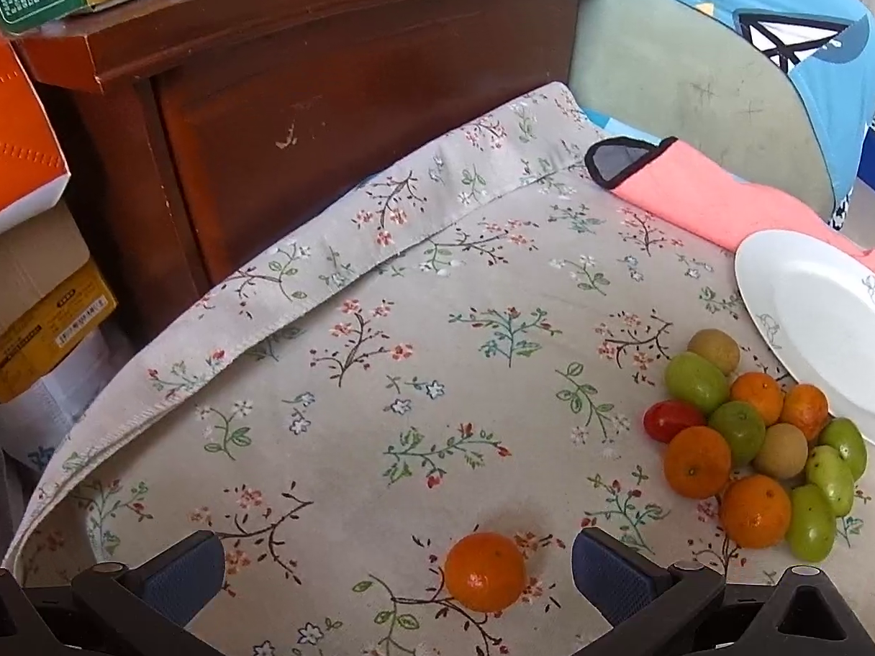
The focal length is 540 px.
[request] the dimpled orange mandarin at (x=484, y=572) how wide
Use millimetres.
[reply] 30
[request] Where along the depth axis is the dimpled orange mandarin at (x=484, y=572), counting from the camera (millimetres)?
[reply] 179
